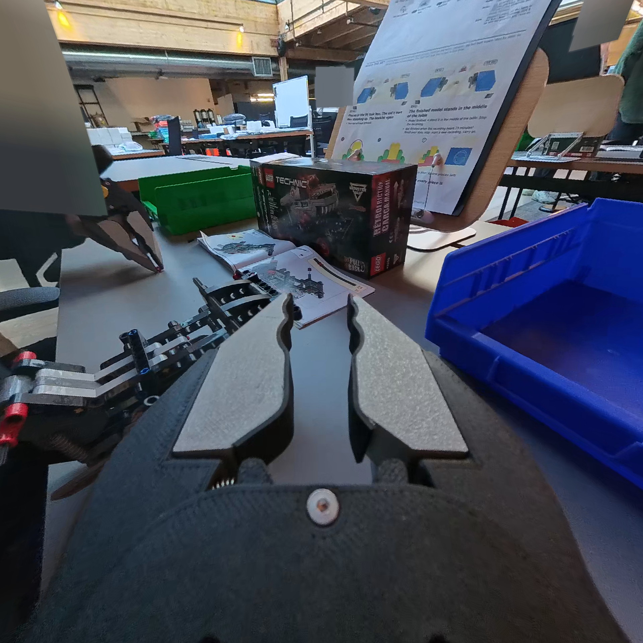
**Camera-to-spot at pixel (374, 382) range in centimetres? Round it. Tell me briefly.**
About 8 cm.

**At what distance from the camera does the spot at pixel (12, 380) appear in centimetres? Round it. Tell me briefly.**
Its depth is about 15 cm.

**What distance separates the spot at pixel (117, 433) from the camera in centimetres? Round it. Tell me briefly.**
Depth: 18 cm.

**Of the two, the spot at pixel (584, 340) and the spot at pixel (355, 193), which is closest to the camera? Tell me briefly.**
The spot at pixel (584, 340) is the nearer one.

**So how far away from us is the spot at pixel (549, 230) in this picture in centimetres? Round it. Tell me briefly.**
Its depth is about 29 cm.

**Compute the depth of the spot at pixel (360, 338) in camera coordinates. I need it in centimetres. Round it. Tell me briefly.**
10 cm or so.

